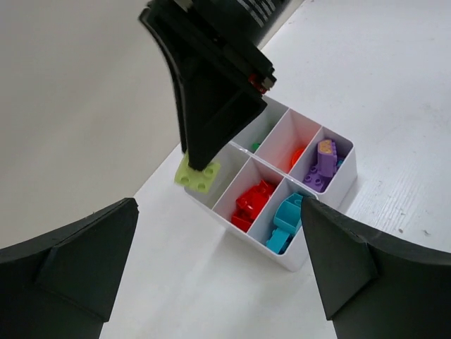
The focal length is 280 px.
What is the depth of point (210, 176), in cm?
24.3
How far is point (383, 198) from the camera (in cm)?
38.6
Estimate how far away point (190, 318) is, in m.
0.406
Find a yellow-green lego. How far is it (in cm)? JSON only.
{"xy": [199, 181], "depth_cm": 24.2}
